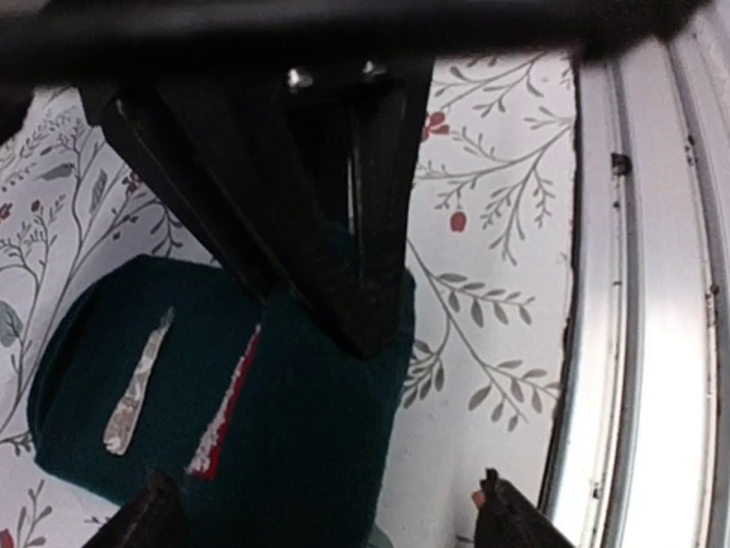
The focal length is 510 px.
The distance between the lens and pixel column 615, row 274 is 14.2 centimeters.
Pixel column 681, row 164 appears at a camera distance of 15.7 centimeters.
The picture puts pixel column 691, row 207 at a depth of 14.7 centimeters.
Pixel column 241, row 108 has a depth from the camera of 8.0 centimeters.
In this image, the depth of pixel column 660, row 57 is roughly 18.8 centimeters.
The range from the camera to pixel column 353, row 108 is 11.2 centimeters.
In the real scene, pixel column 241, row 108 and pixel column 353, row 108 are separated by 3.8 centimeters, point to point.
